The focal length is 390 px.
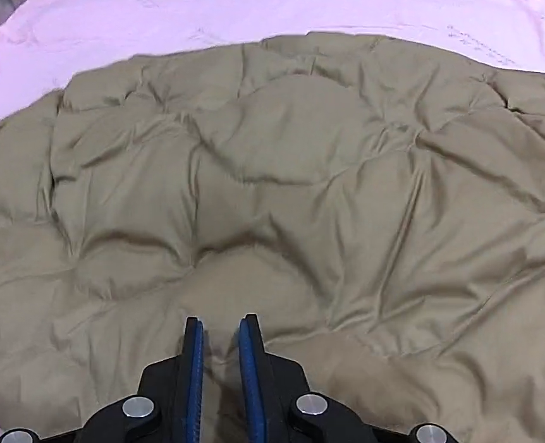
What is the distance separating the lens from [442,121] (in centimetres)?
18.7

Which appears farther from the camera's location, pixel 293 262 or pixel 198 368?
pixel 293 262

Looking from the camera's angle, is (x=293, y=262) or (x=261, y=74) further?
(x=261, y=74)

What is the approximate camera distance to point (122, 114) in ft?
0.72

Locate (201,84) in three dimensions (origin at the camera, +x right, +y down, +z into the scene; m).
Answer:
(-0.041, -0.083, 0.224)

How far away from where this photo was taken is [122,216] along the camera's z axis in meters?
0.17

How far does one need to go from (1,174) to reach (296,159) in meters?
0.17

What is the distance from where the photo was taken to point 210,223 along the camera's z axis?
162 mm

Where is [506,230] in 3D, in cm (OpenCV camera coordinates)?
(9.9, 0.3, 14.3)

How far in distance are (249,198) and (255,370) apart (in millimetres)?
86

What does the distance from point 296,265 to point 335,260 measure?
1.5 cm

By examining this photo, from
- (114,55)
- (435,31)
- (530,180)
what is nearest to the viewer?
(530,180)

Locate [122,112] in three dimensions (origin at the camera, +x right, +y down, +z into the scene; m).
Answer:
(-0.090, -0.067, 0.220)

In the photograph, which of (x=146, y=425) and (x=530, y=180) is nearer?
(x=146, y=425)

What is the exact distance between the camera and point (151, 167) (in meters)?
0.18

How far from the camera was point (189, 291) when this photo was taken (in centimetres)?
14.3

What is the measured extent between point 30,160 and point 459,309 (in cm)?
23.6

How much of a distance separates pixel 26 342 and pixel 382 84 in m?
0.21

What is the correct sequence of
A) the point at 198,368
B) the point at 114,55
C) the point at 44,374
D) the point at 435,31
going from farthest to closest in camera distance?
the point at 114,55 > the point at 435,31 > the point at 44,374 > the point at 198,368

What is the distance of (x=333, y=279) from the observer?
0.467 ft

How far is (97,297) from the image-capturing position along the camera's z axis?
148 mm

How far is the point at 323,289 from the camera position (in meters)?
0.14

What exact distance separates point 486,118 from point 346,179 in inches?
3.75
